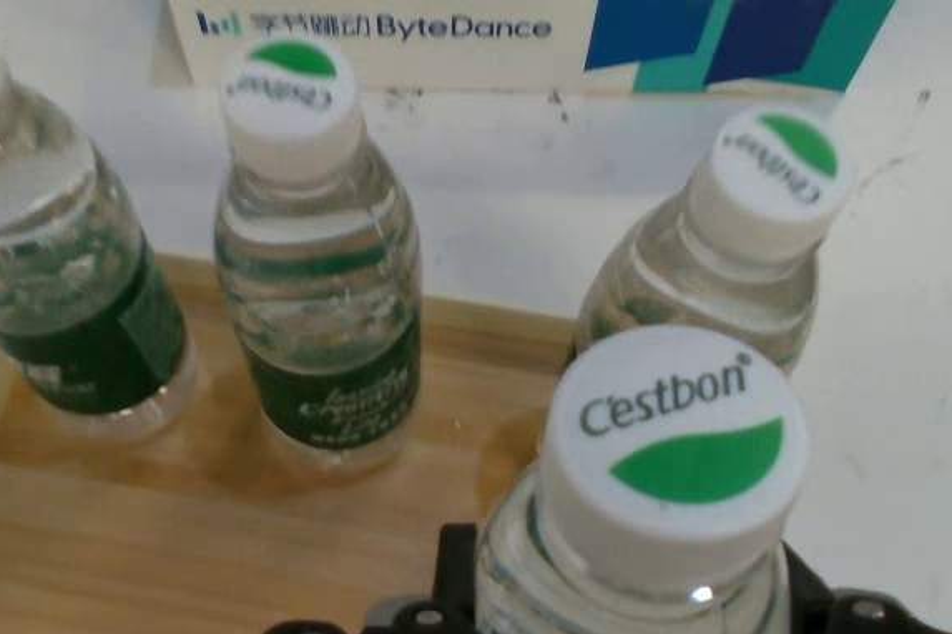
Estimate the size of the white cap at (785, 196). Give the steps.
True span ~ 3.0 cm
Opposite edges: (713, 148), (829, 226)
Span in the image = sqrt((829 - 713)**2 + (226 - 148)**2) = 140 px
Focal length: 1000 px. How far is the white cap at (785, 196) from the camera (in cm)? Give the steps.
Depth = focal length * true span / span in the image = 1000 * 3.0 / 140 = 21.4 cm
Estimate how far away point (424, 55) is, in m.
0.451
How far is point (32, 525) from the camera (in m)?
0.387
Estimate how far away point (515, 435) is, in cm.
39.9
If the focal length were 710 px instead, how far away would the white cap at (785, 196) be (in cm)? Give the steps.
Depth = focal length * true span / span in the image = 710 * 3.0 / 140 = 15.2 cm
